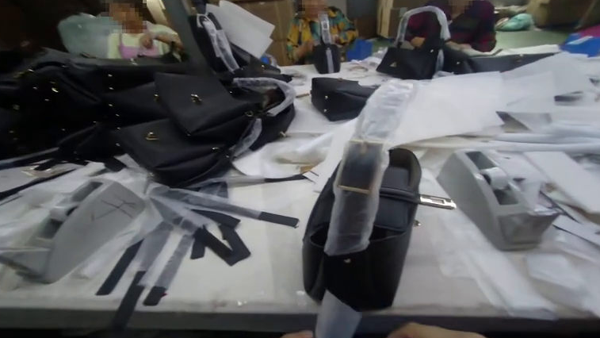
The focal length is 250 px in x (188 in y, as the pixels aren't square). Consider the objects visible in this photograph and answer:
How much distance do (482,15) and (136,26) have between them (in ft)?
6.163

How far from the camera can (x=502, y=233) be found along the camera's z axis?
13.37 inches

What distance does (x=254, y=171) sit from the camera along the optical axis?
0.598m

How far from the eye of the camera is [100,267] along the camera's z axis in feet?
1.395

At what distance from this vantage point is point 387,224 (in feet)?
0.855

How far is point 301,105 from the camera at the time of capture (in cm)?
87.8

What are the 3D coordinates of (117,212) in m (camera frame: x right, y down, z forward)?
(-0.348, 0.111, 0.492)

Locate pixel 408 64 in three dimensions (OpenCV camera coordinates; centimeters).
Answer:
(46.8, -59.4, 105.9)

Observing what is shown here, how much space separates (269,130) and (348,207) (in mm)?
530

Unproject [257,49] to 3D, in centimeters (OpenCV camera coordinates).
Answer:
(-12.6, -48.1, 78.7)

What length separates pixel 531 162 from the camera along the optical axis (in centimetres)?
49.3

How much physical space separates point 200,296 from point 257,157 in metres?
0.395

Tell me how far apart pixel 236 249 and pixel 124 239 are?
219mm

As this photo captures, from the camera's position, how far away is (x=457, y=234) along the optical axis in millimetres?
374

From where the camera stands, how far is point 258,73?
3.588ft

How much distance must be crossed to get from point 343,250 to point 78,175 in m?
0.758

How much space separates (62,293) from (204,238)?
22.1 centimetres

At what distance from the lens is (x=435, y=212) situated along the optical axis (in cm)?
42.2
